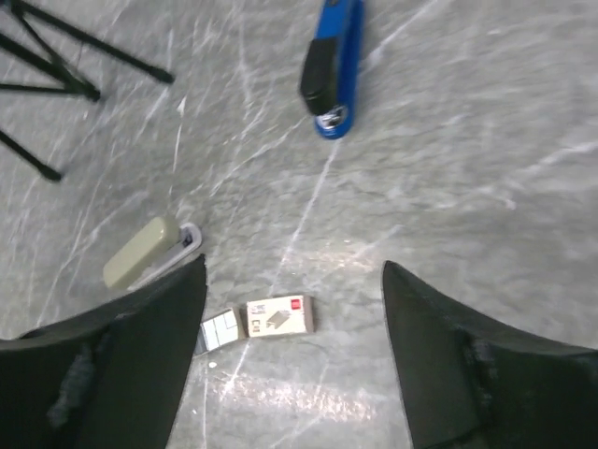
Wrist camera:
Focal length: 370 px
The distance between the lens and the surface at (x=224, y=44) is 435 mm.
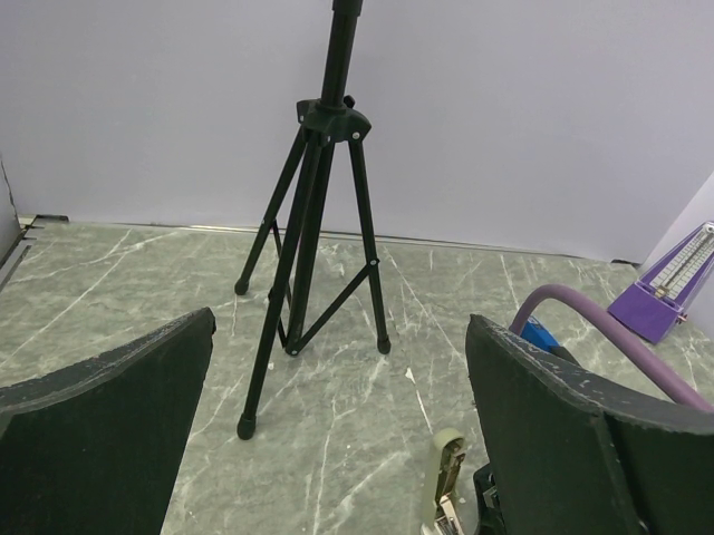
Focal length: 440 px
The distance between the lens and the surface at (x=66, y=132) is 606 mm.
